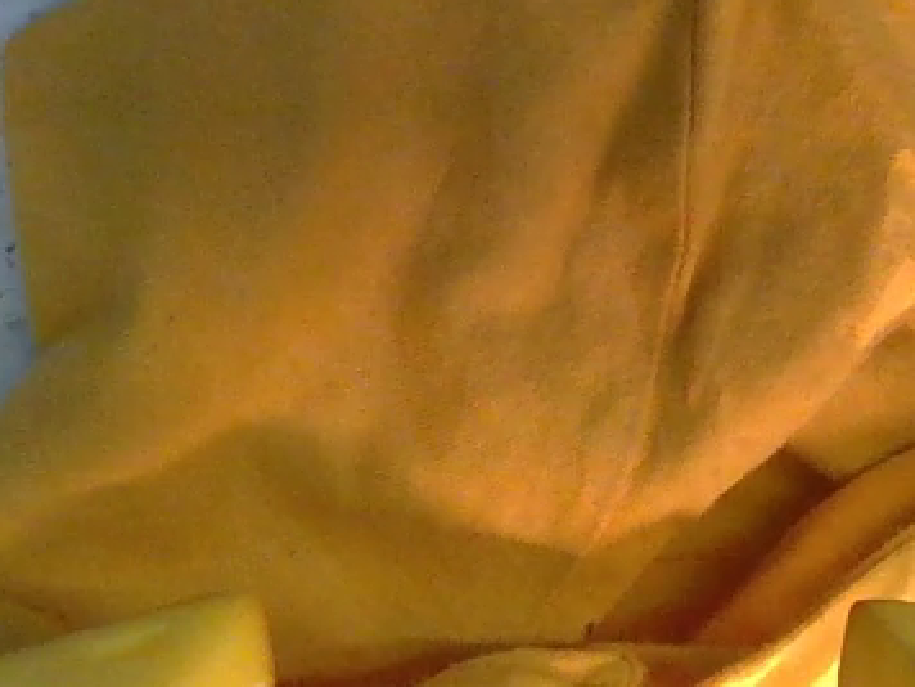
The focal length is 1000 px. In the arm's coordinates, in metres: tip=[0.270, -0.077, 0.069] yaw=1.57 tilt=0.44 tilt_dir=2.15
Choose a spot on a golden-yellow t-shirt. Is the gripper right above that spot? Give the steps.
Golden-yellow t-shirt: pixel (489, 235)
Spot straight below the gripper: (435, 471)
Offset right in the picture ≈ 0.011 m
Offset up in the picture ≈ 0.030 m
Picture right, in the arm's axes = (cos(yaw), sin(yaw)) = (cos(1.57), sin(1.57)) = (0.001, 1.000)
Picture up, in the arm's axes = (-sin(yaw), cos(yaw)) = (-1.000, 0.001)
Move = offset right * picture right + offset up * picture up = 0.011 * (0.001, 1.000) + 0.030 * (-1.000, 0.001) = (-0.030, 0.011) m
Goal = tip + move = (0.270, -0.077) + (-0.030, 0.011) = (0.240, -0.066) m
Length of the move = sqrt((-0.030)^2 + 0.011^2) = 0.032 m
Lined up (within 0.02 m)? 0.032 >= 0.02, so no
